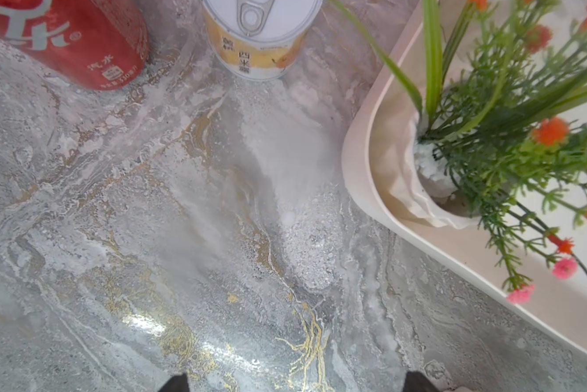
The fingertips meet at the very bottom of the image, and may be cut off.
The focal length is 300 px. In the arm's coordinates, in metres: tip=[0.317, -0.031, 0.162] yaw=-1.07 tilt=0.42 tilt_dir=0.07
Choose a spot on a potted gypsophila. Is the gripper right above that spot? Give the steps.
Potted gypsophila: at (499, 140)
Where the gripper would land: (264, 268)
Gap right in the picture ≈ 0.097 m
Gap up in the picture ≈ 0.079 m
Picture right, in the arm's axes = (cos(yaw), sin(yaw)) = (cos(-1.07), sin(-1.07)) = (0.480, -0.877)
Picture up, in the arm's axes = (-sin(yaw), cos(yaw)) = (0.877, 0.480)
Move = gap right · picture right + gap up · picture up = 0.097 · (0.480, -0.877) + 0.079 · (0.877, 0.480) = (0.116, -0.047) m
New position = tip + move = (0.317, -0.031) + (0.116, -0.047) = (0.433, -0.078) m
Length of the move = √(0.116² + (-0.047)²) = 0.125 m
Lined up (within 0.02 m)? 0.125 ≥ 0.02, so no
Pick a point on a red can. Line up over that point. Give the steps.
Red can: at (59, 7)
Where the gripper would land: (264, 268)
Gap right in the picture ≈ -0.090 m
Gap up in the picture ≈ 0.130 m
Picture right, in the arm's axes = (cos(yaw), sin(yaw)) = (cos(-1.07), sin(-1.07)) = (0.480, -0.877)
Picture up, in the arm's axes = (-sin(yaw), cos(yaw)) = (0.877, 0.480)
Move = gap right · picture right + gap up · picture up = -0.090 · (0.480, -0.877) + 0.130 · (0.877, 0.480) = (0.071, 0.141) m
New position = tip + move = (0.317, -0.031) + (0.071, 0.141) = (0.388, 0.110) m
Length of the move = √(0.071² + 0.141²) = 0.158 m
Lined up already (within 0.02 m)? 0.158 ≥ 0.02, so no
